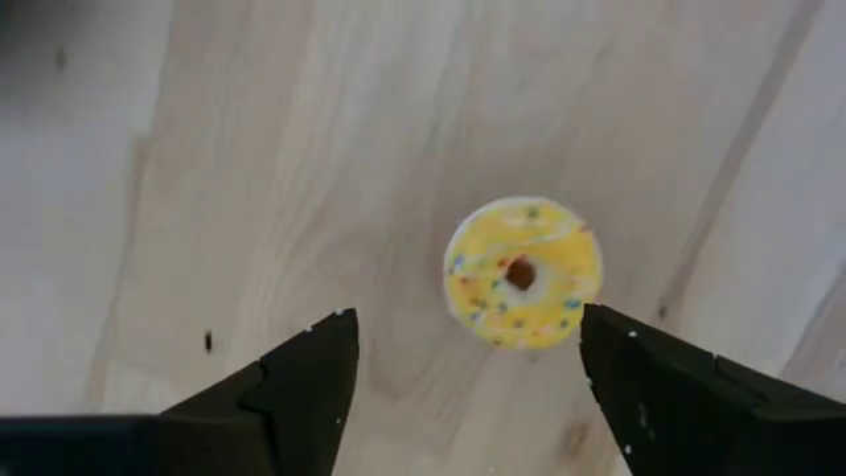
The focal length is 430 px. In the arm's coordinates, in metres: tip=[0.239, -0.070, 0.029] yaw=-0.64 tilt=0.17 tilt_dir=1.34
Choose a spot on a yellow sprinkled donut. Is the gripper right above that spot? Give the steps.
Yellow sprinkled donut: at (524, 257)
Spot straight below the gripper: (464, 286)
Error right in the picture ≈ 0.018 m
Error up in the picture ≈ 0.010 m
Picture right, in the arm's axes = (cos(yaw), sin(yaw)) = (cos(-0.64), sin(-0.64)) = (0.802, -0.597)
Picture up, in the arm's axes = (-sin(yaw), cos(yaw)) = (0.597, 0.802)
Move = error right × picture right + error up × picture up = 0.018 × (0.802, -0.597) + 0.010 × (0.597, 0.802) = (0.020, -0.003) m
Target = tip + move = (0.239, -0.070) + (0.020, -0.003) = (0.259, -0.073) m
Distance to move = √(0.020² + (-0.003)²) = 0.02022 m
Lined up (within 0.02 m)? 0.02022 ≥ 0.02, so no
